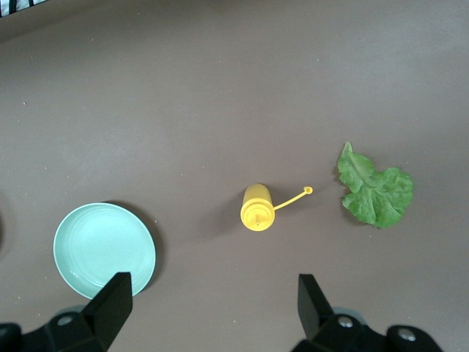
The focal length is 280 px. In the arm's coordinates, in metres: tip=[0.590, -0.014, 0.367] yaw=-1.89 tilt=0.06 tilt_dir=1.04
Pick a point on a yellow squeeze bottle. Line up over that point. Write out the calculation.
Yellow squeeze bottle: pixel (258, 210)
Where the gripper would land: (241, 188)
Gap right in the picture ≈ 0.028 m
Gap up in the picture ≈ -0.009 m
Picture right, in the arm's axes = (cos(yaw), sin(yaw)) = (cos(-1.89), sin(-1.89)) = (-0.314, -0.949)
Picture up, in the arm's axes = (-sin(yaw), cos(yaw)) = (0.949, -0.314)
Move = gap right × picture right + gap up × picture up = 0.028 × (-0.314, -0.949) + (-0.009) × (0.949, -0.314) = (-0.017, -0.024) m
New position = tip + move = (0.590, -0.014) + (-0.017, -0.024) = (0.573, -0.038) m
Distance to move = √((-0.017)² + (-0.024)²) = 0.029 m
Lined up before moving (within 0.02 m)? 0.029 ≥ 0.02, so no
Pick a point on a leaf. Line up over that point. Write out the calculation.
Leaf: pixel (379, 197)
Where the gripper would land: (241, 188)
Gap right in the picture ≈ 0.251 m
Gap up in the picture ≈ -0.017 m
Picture right, in the arm's axes = (cos(yaw), sin(yaw)) = (cos(-1.89), sin(-1.89)) = (-0.314, -0.949)
Picture up, in the arm's axes = (-sin(yaw), cos(yaw)) = (0.949, -0.314)
Move = gap right × picture right + gap up × picture up = 0.251 × (-0.314, -0.949) + (-0.017) × (0.949, -0.314) = (-0.095, -0.233) m
New position = tip + move = (0.590, -0.014) + (-0.095, -0.233) = (0.495, -0.247) m
Distance to move = √((-0.095)² + (-0.233)²) = 0.252 m
Lined up before moving (within 0.02 m)? 0.252 ≥ 0.02, so no
